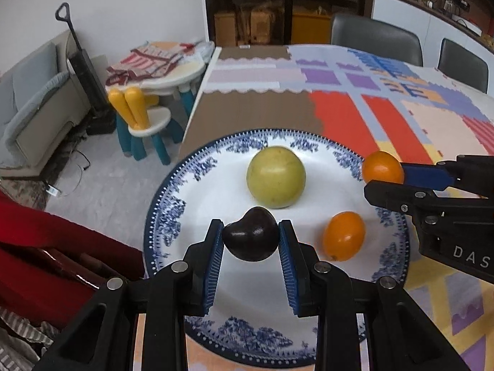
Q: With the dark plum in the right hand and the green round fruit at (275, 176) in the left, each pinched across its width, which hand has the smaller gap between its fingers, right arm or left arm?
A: right arm
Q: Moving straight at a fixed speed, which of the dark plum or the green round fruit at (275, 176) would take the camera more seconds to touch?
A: the green round fruit
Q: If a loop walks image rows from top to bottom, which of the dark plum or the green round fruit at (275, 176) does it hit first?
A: the green round fruit
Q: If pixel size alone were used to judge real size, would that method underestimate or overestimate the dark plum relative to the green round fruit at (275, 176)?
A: overestimate
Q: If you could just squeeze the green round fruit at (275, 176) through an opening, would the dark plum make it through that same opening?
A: yes
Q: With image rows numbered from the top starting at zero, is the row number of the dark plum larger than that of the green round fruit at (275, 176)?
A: yes
